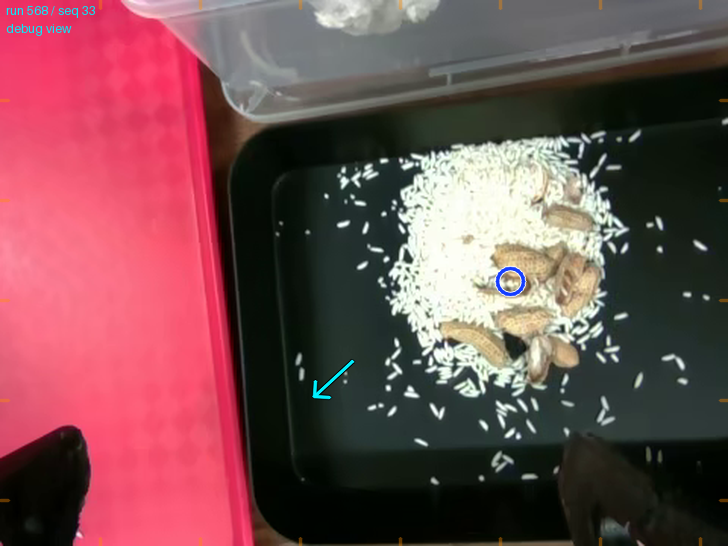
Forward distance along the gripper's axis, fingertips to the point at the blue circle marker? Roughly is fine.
14 cm.
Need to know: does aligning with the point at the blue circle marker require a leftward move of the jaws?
No.
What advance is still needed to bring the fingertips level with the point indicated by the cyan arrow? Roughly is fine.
13 cm.
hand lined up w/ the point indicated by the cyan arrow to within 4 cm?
No.
